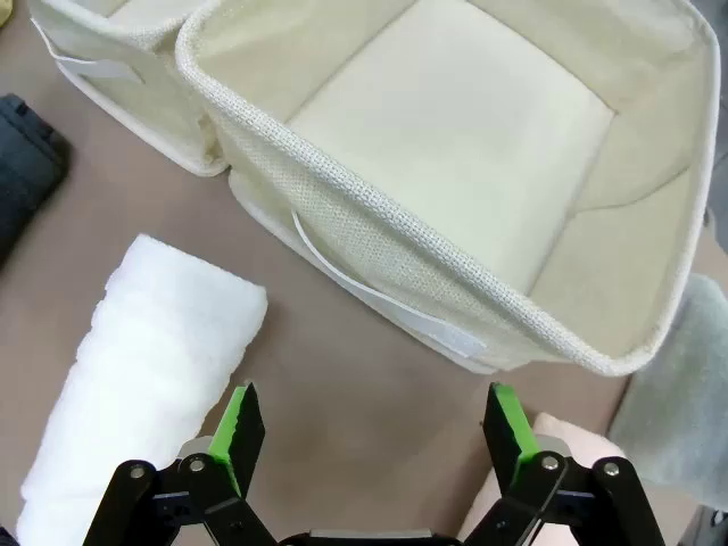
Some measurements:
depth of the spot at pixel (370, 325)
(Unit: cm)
25.6 cm

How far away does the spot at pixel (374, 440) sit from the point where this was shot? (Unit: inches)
9.6 in

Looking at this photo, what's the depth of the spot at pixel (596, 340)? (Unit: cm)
16.3 cm

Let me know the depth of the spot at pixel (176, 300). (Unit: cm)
17.2 cm

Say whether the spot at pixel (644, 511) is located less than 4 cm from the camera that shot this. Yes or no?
No

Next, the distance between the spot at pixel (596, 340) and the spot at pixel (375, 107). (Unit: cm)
21.3 cm

